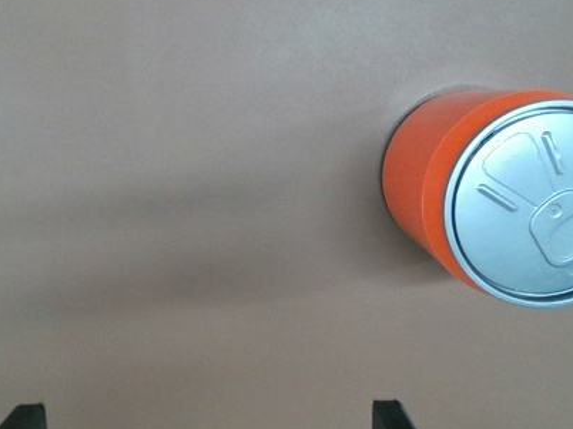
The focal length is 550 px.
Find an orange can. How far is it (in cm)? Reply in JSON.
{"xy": [526, 188], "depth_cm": 42.0}
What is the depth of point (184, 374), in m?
0.68
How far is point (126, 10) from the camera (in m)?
0.60
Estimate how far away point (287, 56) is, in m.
0.60
